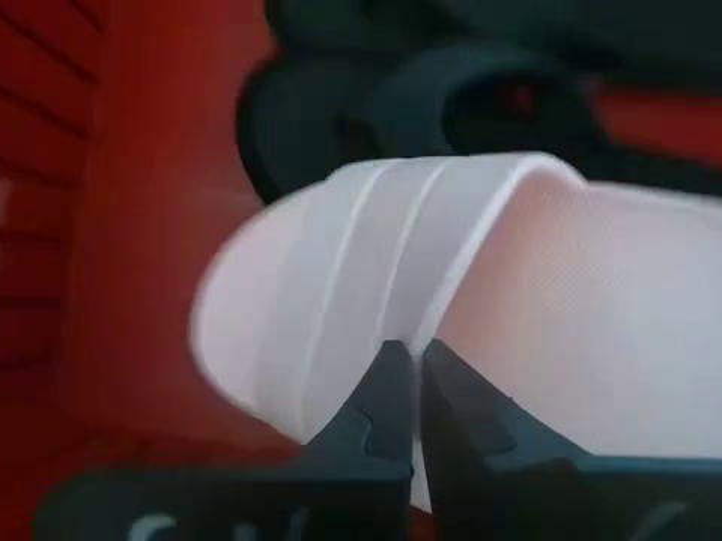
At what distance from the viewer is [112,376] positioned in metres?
0.281

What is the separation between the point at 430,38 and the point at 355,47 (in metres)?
0.040

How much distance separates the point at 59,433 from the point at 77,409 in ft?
0.083

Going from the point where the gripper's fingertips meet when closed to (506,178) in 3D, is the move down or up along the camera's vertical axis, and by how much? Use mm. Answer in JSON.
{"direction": "up", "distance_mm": 43}

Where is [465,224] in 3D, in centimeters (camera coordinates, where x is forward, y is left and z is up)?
(12.2, -2.6, 1.1)

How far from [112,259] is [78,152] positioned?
64mm

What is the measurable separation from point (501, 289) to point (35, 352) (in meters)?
0.252

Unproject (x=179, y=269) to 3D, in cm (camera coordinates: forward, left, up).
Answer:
(28.2, 10.4, 0.0)

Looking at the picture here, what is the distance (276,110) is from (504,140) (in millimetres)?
120

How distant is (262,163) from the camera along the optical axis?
0.260m

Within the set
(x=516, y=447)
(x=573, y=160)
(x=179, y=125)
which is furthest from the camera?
(x=179, y=125)

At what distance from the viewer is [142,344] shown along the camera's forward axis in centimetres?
28.2

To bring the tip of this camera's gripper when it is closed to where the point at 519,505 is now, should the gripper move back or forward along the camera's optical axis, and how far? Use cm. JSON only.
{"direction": "back", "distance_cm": 5.9}

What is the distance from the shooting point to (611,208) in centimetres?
14.5

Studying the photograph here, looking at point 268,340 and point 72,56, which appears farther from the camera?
point 72,56

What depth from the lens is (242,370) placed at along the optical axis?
18.6 centimetres

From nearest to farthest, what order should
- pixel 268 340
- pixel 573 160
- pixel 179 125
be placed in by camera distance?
pixel 268 340 → pixel 573 160 → pixel 179 125

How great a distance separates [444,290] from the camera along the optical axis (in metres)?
0.117

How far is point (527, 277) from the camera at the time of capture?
0.153 m

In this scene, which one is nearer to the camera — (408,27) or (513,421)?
(513,421)

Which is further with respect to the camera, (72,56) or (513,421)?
(72,56)

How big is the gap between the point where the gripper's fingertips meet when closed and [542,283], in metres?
0.065

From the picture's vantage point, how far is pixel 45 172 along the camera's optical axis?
258 millimetres

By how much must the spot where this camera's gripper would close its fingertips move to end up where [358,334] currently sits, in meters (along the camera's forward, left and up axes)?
(0.029, 0.013, 0.001)

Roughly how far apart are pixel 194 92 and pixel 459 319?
22.0 centimetres

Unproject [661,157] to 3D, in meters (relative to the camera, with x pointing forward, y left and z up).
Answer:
(0.261, -0.164, 0.062)

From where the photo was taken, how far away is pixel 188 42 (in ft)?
0.948
